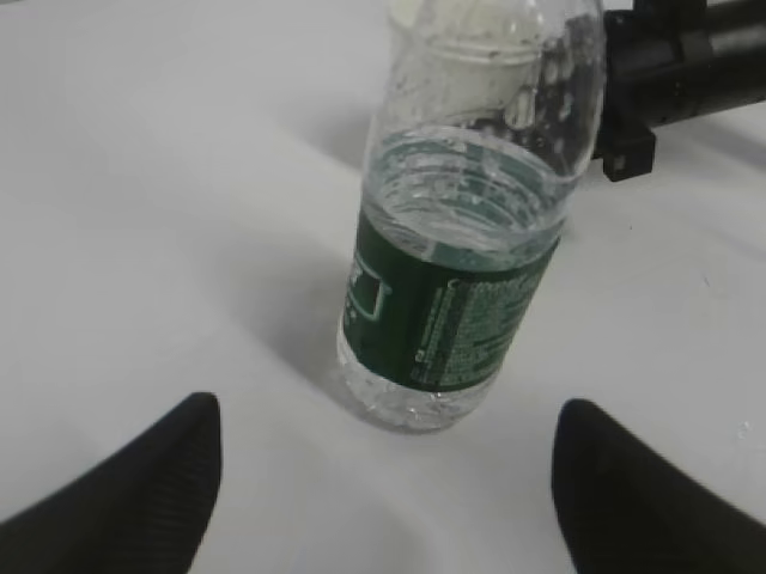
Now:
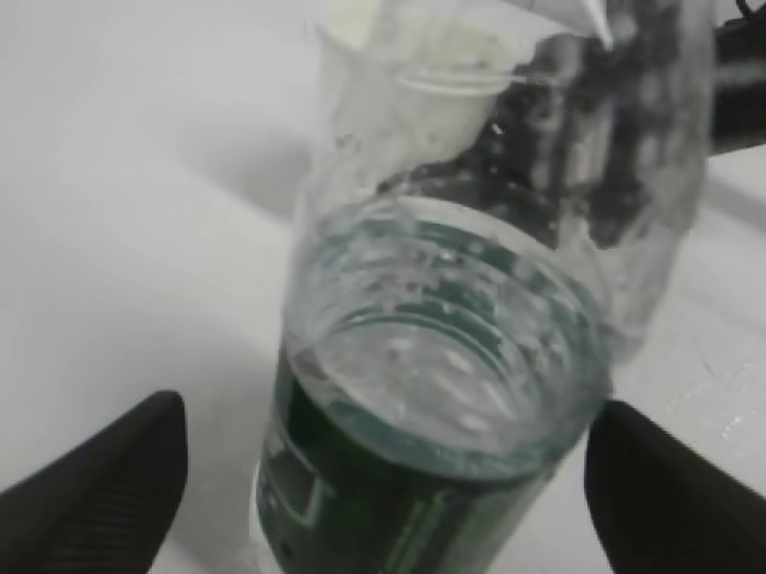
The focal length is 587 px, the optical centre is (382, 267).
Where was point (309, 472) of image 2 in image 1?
[376, 280]
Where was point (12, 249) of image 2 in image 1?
[163, 186]
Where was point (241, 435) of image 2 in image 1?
[329, 308]
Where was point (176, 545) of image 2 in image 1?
[289, 366]
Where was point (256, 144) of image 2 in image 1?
[334, 111]
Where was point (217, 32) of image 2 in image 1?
[299, 22]
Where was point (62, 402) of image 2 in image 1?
[209, 282]
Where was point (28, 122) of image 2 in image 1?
[161, 98]
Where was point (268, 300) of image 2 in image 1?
[346, 225]
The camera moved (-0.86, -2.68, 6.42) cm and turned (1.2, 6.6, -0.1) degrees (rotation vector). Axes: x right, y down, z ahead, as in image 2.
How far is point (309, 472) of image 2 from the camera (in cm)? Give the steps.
Match in image 1: (376, 280)
Lens distortion: small
Without the rotation = (376, 280) rotated by (-1.2, -6.6, 0.1) degrees = (308, 292)
Shift in y = 292 - 472 = -180 px
Pixels from centre = 292 - 267 = 25 px
Depth = (focal length × move down - pixels from centre × move ahead) / shift = (587 × (-2.68) - 25 × 6.42) / (-180) = (-1573.16 - 160.5) / (-180) = -1733.66 / (-180) = 9.6 cm
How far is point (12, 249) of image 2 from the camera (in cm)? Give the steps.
Match in image 1: (163, 186)
Lens distortion: small
Without the rotation = (163, 186) rotated by (-1.2, -6.6, 0.1) degrees = (83, 194)
Shift in x = 83 - 12 = 71 px
Pixels from centre = 83 - 382 = -299 px
Depth = (focal length × move right - pixels from centre × move ahead) / shift = (587 × (-0.86) - (-299) × 6.42) / 71 = (-504.82 - (-1919.58)) / 71 = 1414.76 / 71 = 19.9 cm
